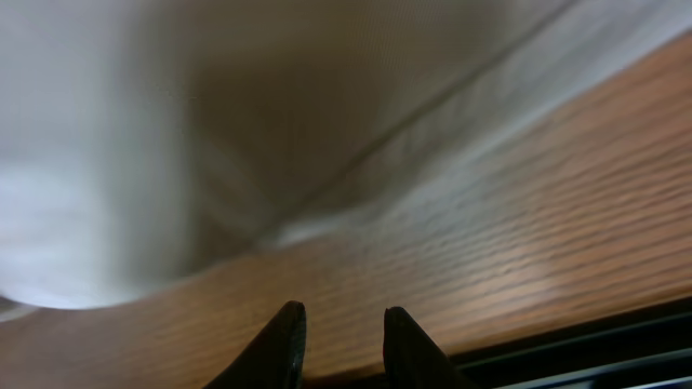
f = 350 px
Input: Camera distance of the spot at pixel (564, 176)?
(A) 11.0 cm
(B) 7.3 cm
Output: A
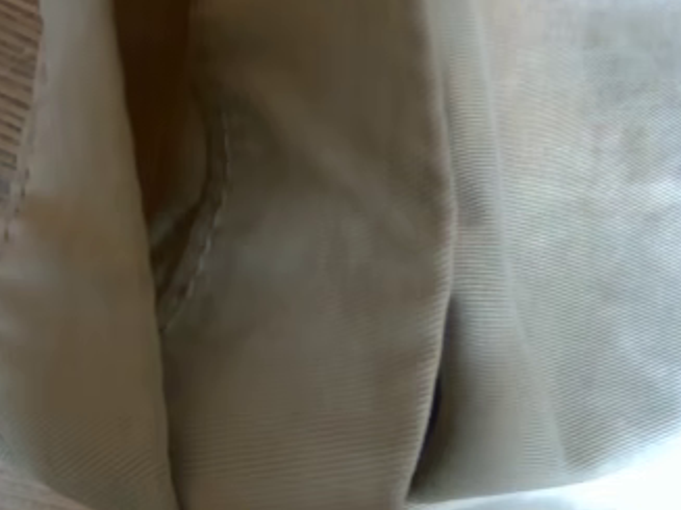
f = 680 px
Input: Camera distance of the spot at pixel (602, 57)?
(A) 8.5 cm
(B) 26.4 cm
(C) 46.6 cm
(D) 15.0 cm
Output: D
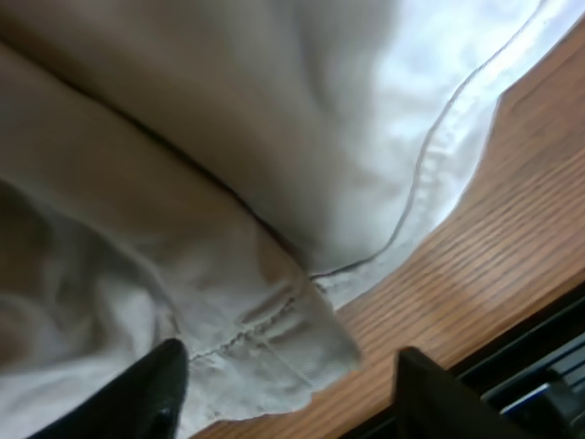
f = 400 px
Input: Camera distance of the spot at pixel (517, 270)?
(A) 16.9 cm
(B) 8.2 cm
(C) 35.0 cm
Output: A
